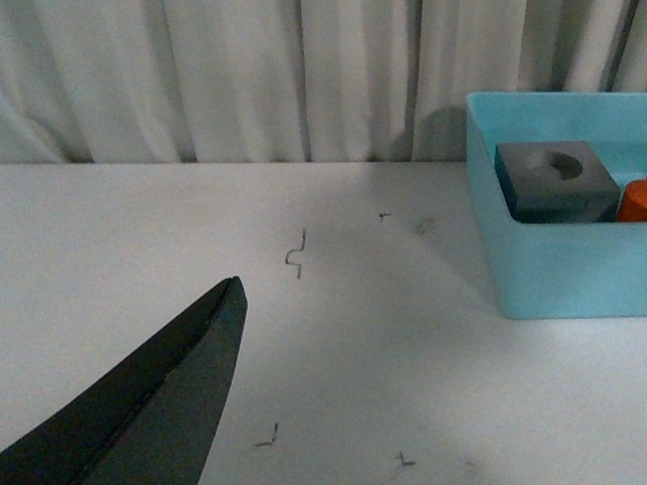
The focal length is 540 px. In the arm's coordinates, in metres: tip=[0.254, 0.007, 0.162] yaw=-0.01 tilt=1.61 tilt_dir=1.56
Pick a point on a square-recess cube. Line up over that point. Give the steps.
Square-recess cube: at (556, 182)
Spot straight below the gripper: below the picture
Error right in the picture ≈ 0.128 m
Error up in the picture ≈ 0.318 m
Picture right, in the arm's axes = (cos(yaw), sin(yaw)) = (cos(-0.01), sin(-0.01)) = (1.000, -0.010)
Picture up, in the arm's axes = (-sin(yaw), cos(yaw)) = (0.010, 1.000)
Move = error right × picture right + error up × picture up = 0.128 × (1.000, -0.010) + 0.318 × (0.010, 1.000) = (0.131, 0.317) m
New position = tip + move = (0.254, 0.007) + (0.131, 0.317) = (0.385, 0.324) m
Length of the move = √(0.131² + 0.317²) = 0.343 m
Already lined up (within 0.02 m)? 0.343 ≥ 0.02, so no
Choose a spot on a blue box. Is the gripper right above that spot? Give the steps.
Blue box: at (553, 269)
Spot straight below the gripper: below the picture
Error right in the picture ≈ 0.112 m
Error up in the picture ≈ 0.241 m
Picture right, in the arm's axes = (cos(yaw), sin(yaw)) = (cos(-0.01), sin(-0.01)) = (1.000, -0.010)
Picture up, in the arm's axes = (-sin(yaw), cos(yaw)) = (0.010, 1.000)
Move = error right × picture right + error up × picture up = 0.112 × (1.000, -0.010) + 0.241 × (0.010, 1.000) = (0.114, 0.240) m
New position = tip + move = (0.254, 0.007) + (0.114, 0.240) = (0.368, 0.247) m
Length of the move = √(0.114² + 0.240²) = 0.266 m
Lined up (within 0.02 m)? 0.266 ≥ 0.02, so no
